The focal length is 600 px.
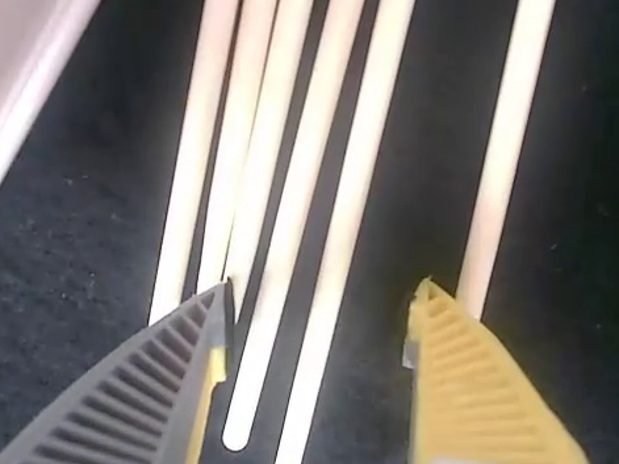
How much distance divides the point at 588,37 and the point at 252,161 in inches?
2.67

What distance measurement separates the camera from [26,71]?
0.393ft

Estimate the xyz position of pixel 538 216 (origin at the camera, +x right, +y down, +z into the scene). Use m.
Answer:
(0.045, -0.003, 0.120)

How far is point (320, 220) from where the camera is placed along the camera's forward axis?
12.6 centimetres

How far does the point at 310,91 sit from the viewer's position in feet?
0.392

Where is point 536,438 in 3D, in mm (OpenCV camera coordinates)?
(31, 28, 85)

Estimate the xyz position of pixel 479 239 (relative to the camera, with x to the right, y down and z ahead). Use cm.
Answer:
(3.5, 0.2, 12.3)

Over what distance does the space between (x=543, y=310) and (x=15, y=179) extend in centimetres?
11.7

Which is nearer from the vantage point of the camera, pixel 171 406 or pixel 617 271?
pixel 171 406

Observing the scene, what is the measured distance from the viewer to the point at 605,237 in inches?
4.72

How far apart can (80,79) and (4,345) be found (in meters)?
0.067

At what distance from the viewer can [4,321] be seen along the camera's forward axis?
0.141 meters

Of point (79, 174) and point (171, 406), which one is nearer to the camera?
point (171, 406)

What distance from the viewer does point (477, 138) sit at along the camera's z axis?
11.8cm

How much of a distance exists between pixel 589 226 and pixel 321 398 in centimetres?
6.8

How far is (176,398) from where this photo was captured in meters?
0.096

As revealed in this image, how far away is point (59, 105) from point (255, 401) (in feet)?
0.260

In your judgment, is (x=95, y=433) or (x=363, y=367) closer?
(x=95, y=433)

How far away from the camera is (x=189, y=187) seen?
12.8 centimetres

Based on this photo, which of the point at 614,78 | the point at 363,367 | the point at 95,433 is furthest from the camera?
the point at 363,367

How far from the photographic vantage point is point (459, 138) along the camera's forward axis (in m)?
0.118

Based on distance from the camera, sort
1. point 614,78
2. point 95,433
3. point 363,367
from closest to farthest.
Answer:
point 95,433, point 614,78, point 363,367

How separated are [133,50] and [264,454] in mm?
96
